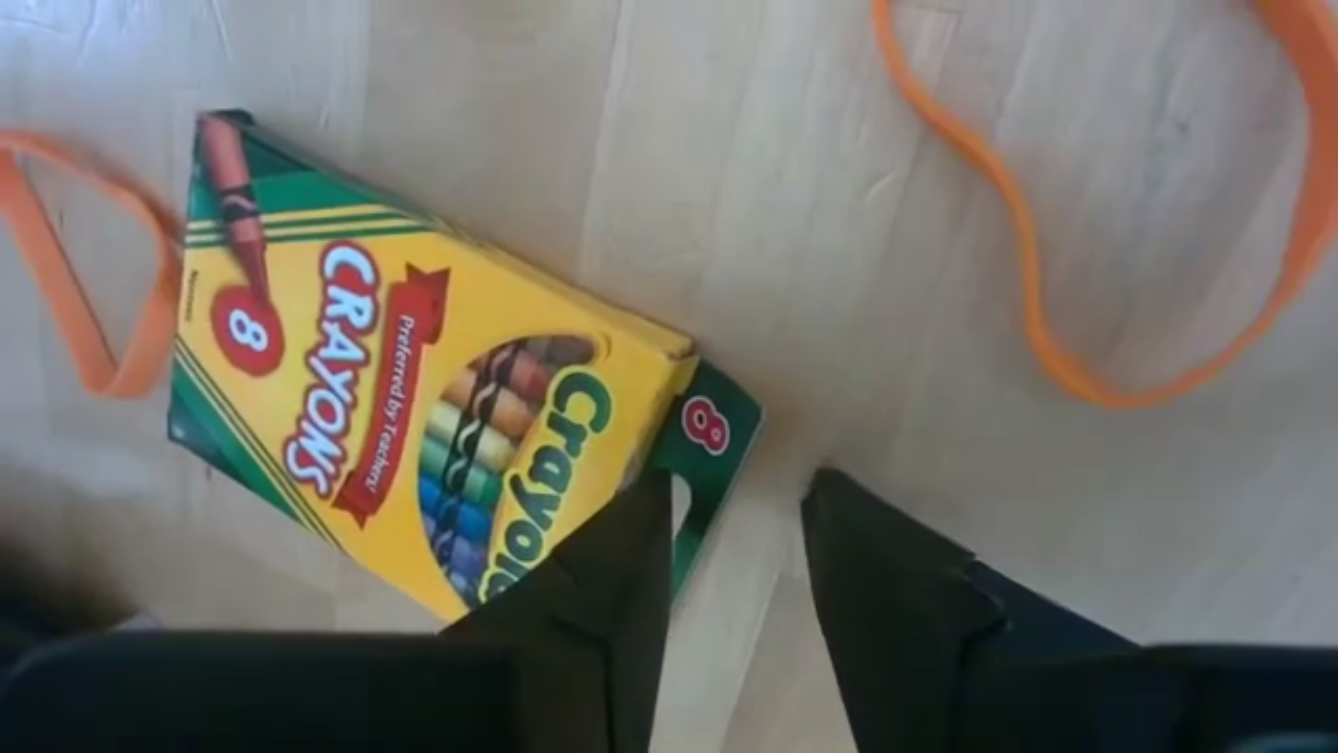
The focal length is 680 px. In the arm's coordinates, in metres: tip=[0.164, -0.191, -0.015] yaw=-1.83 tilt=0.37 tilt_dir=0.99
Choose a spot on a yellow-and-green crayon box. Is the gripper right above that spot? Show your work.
Yellow-and-green crayon box: at (419, 419)
Where the gripper would land: (738, 501)
Gap right in the picture ~ -0.048 m
Gap up in the picture ~ 0.013 m
Picture right, in the arm's axes = (cos(yaw), sin(yaw)) = (cos(-1.83), sin(-1.83)) = (-0.256, -0.967)
Picture up, in the arm's axes = (-sin(yaw), cos(yaw)) = (0.967, -0.256)
Move = gap right * picture right + gap up * picture up = -0.048 * (-0.256, -0.967) + 0.013 * (0.967, -0.256) = (0.025, 0.043) m
New position = tip + move = (0.164, -0.191) + (0.025, 0.043) = (0.189, -0.148) m
Length of the move = sqrt(0.025**2 + 0.043**2) = 0.050 m
Lined up (within 0.02 m)? 0.050 >= 0.02, so no
